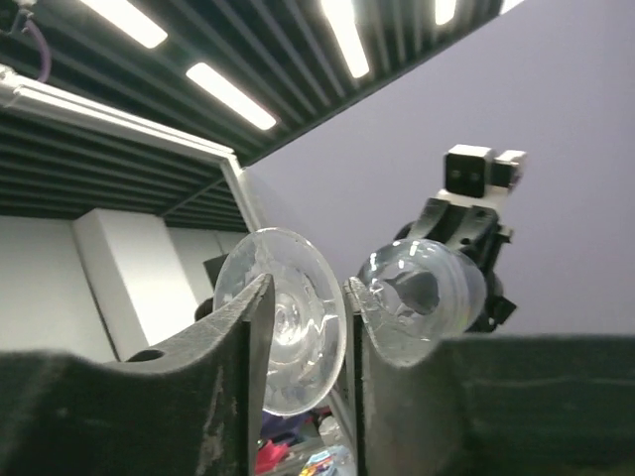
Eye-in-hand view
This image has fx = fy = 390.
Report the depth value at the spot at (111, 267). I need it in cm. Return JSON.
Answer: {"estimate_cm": 325}
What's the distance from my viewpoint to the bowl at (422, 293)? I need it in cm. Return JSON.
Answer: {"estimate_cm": 22}
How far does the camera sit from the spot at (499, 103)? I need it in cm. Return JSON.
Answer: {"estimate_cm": 78}
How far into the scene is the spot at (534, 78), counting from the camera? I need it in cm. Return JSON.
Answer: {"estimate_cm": 76}
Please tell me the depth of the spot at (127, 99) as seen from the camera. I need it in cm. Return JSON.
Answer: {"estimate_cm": 243}
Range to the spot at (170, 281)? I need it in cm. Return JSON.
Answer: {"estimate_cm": 366}
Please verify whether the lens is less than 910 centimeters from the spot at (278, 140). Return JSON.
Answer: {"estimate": true}
